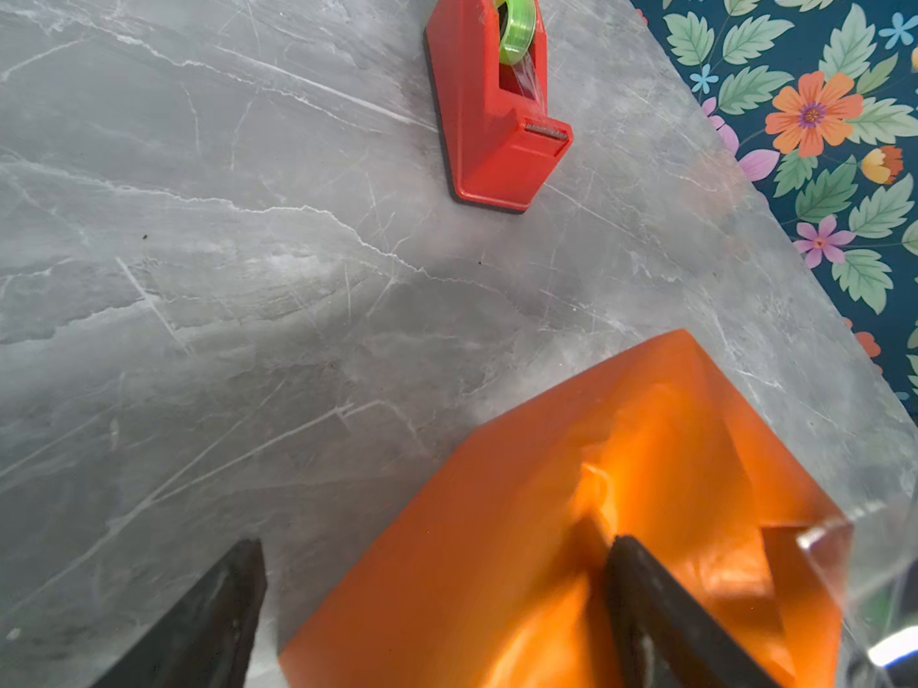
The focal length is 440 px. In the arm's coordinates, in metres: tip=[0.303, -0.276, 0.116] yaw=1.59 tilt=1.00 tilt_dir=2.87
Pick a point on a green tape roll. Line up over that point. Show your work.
Green tape roll: pixel (517, 8)
Spot straight below the gripper: (323, 562)
Error right in the picture ≈ 0.072 m
Error up in the picture ≈ 0.291 m
Picture right, in the arm's axes = (cos(yaw), sin(yaw)) = (cos(1.59), sin(1.59)) = (-0.019, 1.000)
Picture up, in the arm's axes = (-sin(yaw), cos(yaw)) = (-1.000, -0.019)
Move = error right * picture right + error up * picture up = 0.072 * (-0.019, 1.000) + 0.291 * (-1.000, -0.019) = (-0.292, 0.066) m
Goal = tip + move = (0.303, -0.276) + (-0.292, 0.066) = (0.011, -0.210) m
Length of the move = sqrt((-0.292)^2 + 0.066^2) = 0.299 m
Lined up before the move (within 0.02 m)? 0.299 >= 0.02, so no
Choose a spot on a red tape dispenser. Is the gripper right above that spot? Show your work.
Red tape dispenser: pixel (508, 143)
Spot straight below the gripper: (323, 562)
Error right in the picture ≈ 0.072 m
Error up in the picture ≈ 0.204 m
Picture right, in the arm's axes = (cos(yaw), sin(yaw)) = (cos(1.59), sin(1.59)) = (-0.019, 1.000)
Picture up, in the arm's axes = (-sin(yaw), cos(yaw)) = (-1.000, -0.019)
Move = error right * picture right + error up * picture up = 0.072 * (-0.019, 1.000) + 0.204 * (-1.000, -0.019) = (-0.205, 0.068) m
Goal = tip + move = (0.303, -0.276) + (-0.205, 0.068) = (0.098, -0.208) m
Length of the move = sqrt((-0.205)^2 + 0.068^2) = 0.216 m
Lined up (within 0.02 m)? 0.216 >= 0.02, so no
